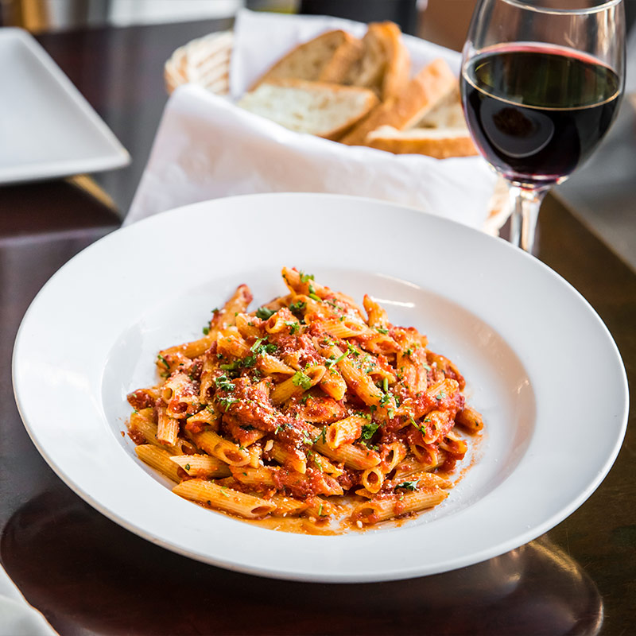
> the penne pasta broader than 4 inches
Yes
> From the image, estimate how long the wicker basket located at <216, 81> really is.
10.1 inches end to end.
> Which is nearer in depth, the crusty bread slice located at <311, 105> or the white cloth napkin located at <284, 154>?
It looks like the white cloth napkin is nearer.
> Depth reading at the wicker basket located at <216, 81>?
I'd estimate 36.0 inches.
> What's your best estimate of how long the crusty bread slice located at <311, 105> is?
Around 3.5 inches, longest side.
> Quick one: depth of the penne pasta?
Looks like 24.3 inches.
